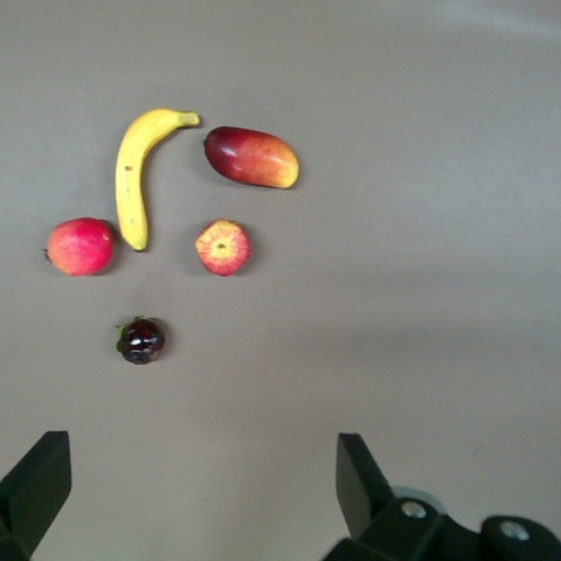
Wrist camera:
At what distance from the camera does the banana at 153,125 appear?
The distance between the lens and the banana at 153,125 is 56.6 cm.
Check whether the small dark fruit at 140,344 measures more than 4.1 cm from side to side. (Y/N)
Y.
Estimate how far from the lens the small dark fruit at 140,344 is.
In this image, the depth of the small dark fruit at 140,344 is roughly 58.8 cm.
